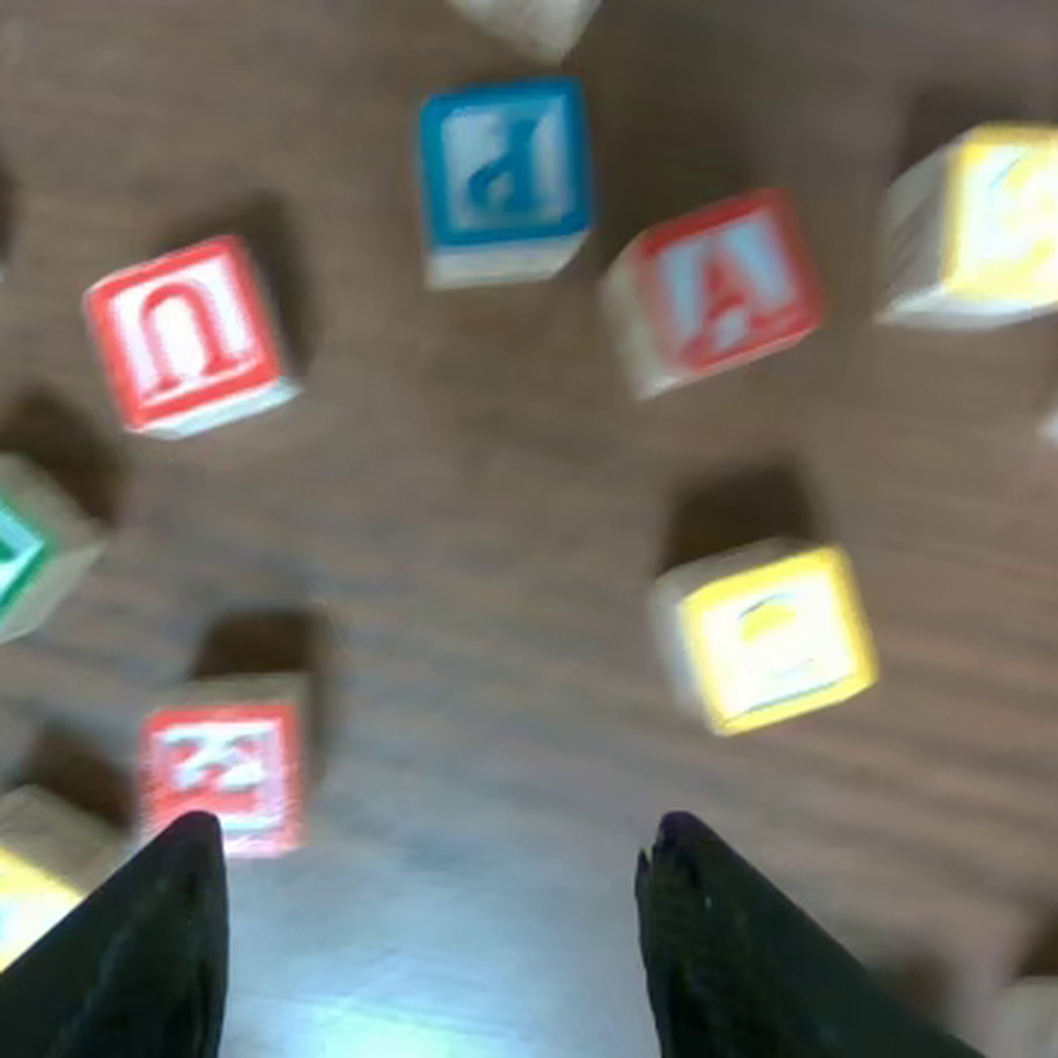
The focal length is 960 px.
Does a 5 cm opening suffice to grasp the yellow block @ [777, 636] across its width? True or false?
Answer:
True.
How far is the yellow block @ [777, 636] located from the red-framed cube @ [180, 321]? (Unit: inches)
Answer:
About 5.1 in.
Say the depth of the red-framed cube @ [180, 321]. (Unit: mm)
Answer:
About 184 mm.
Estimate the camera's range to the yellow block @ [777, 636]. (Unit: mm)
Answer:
About 186 mm.
